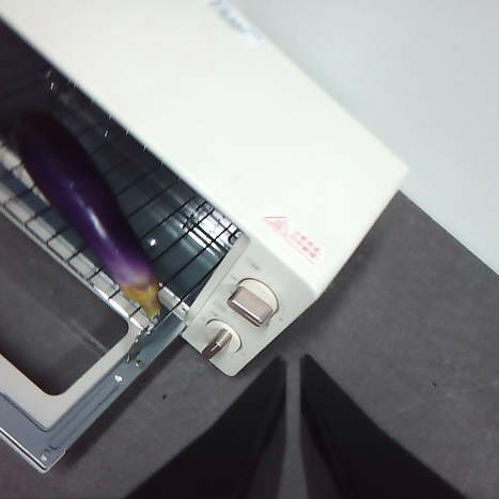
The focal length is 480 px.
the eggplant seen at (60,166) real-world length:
7.4 in
